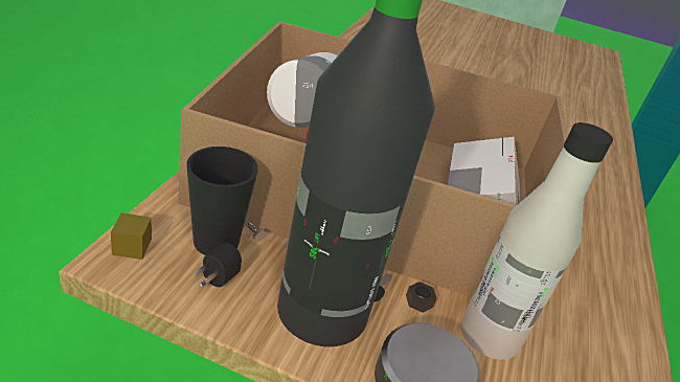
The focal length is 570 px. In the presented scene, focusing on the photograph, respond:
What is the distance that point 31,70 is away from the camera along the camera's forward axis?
7.971ft

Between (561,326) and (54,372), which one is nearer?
(561,326)

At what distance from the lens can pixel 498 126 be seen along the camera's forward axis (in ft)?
2.659

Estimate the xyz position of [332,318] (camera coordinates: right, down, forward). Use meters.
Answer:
(-0.007, 0.110, 0.496)

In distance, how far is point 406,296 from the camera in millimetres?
586

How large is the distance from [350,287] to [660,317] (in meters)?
0.379

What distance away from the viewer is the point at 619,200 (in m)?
0.819

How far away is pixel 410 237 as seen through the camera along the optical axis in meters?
0.583

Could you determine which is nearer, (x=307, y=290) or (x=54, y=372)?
(x=307, y=290)

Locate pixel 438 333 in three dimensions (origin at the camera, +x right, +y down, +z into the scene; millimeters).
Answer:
(87, 125, 509)

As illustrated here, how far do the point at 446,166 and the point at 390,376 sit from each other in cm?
39.4

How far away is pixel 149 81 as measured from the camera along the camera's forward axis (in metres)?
2.544

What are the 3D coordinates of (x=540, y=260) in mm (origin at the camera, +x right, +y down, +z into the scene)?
(163, 56, 472)

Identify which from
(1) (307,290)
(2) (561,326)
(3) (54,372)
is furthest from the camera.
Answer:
(3) (54,372)

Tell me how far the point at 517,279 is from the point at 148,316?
0.326 m

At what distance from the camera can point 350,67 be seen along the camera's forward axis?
0.385 m

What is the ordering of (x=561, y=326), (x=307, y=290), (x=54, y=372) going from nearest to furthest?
1. (x=307, y=290)
2. (x=561, y=326)
3. (x=54, y=372)

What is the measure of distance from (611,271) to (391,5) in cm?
47.8

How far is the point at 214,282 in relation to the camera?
0.543 metres

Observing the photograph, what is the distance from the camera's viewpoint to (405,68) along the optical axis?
1.248 ft

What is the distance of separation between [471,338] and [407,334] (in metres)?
0.082

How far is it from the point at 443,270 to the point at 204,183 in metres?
0.258
